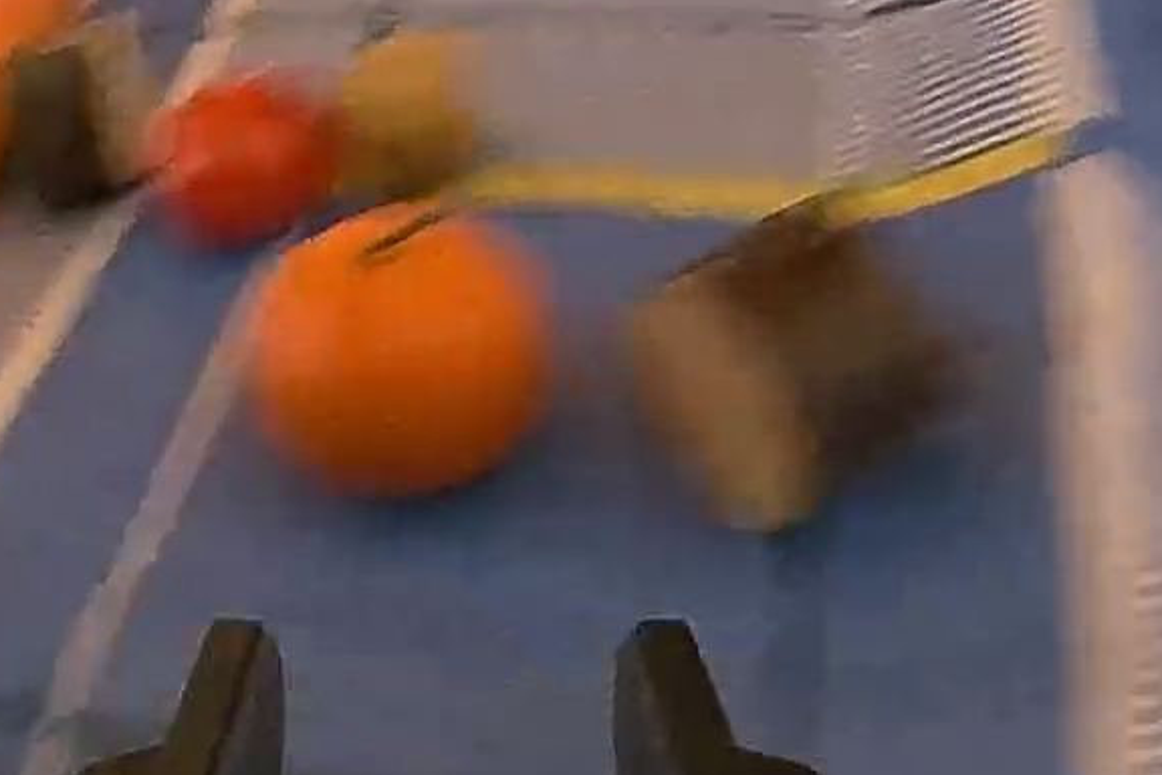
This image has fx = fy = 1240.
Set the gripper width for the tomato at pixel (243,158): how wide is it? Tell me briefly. Something like 3.2 cm.
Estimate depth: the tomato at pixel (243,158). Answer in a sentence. I'd say 20.4 cm.
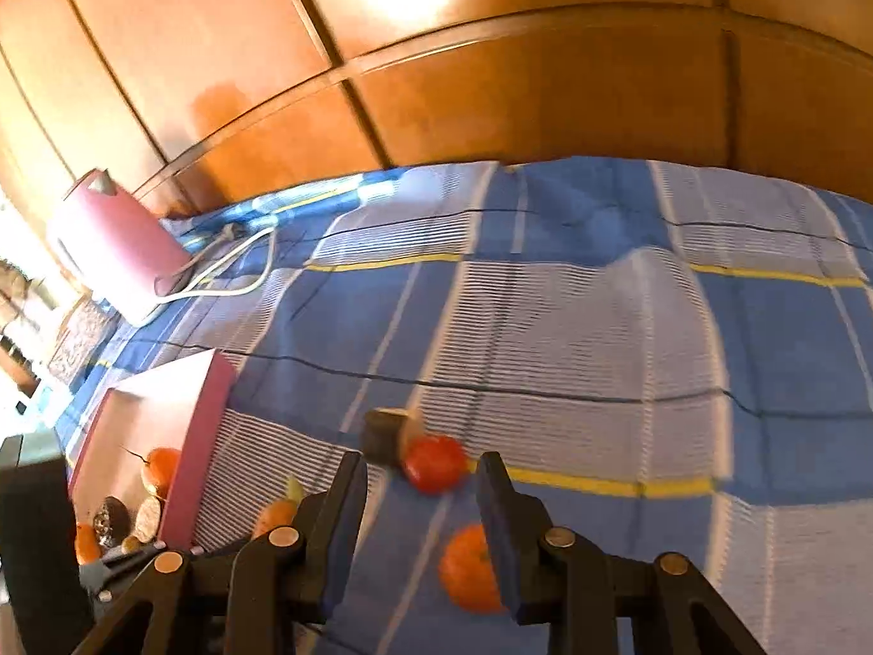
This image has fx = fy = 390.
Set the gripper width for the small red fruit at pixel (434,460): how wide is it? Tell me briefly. Something like 3.0 cm.
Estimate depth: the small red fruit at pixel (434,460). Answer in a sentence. I'd say 18.2 cm.
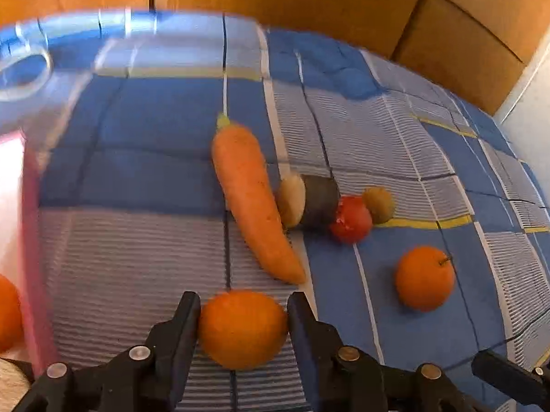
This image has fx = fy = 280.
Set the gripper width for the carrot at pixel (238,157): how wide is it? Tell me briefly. Something like 2.5 cm.
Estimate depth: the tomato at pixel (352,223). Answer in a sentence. I'd say 15.4 cm.
